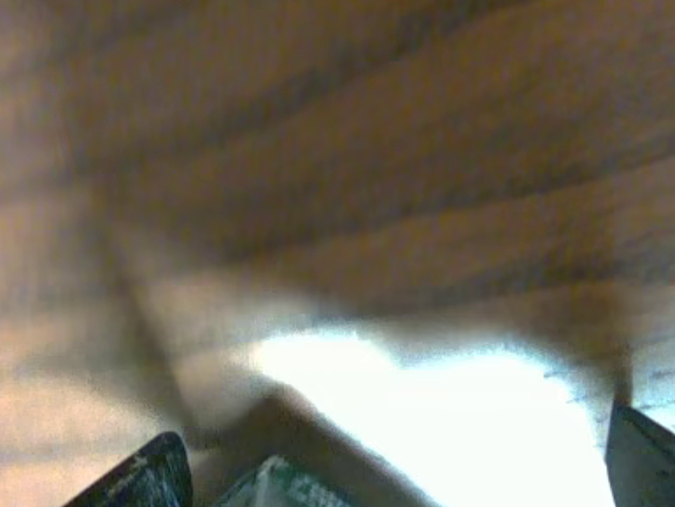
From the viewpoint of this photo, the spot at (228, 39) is 7.7 cm away.
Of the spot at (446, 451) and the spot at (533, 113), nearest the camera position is the spot at (533, 113).
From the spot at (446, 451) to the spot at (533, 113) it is 5.9 cm.
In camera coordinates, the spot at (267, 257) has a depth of 8.8 cm.
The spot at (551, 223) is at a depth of 8.0 cm.
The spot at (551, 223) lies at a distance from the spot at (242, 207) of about 4.5 cm.
